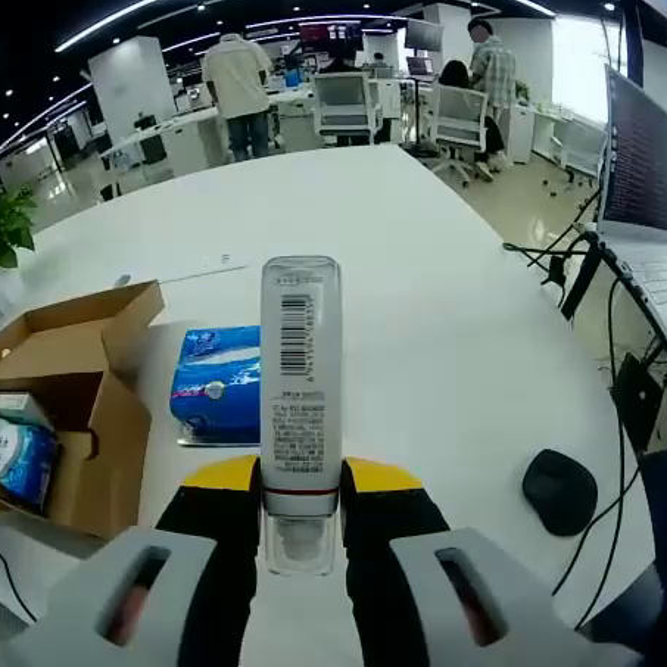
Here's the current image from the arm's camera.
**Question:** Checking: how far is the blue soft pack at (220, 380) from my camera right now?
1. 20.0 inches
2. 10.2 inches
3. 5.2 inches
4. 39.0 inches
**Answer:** 2

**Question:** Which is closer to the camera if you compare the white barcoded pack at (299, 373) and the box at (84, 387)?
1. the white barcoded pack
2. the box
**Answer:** 1

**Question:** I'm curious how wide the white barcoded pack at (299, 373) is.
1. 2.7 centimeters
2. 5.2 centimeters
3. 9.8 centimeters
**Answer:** 1

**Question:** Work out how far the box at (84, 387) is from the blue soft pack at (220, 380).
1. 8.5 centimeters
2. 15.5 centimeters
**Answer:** 2

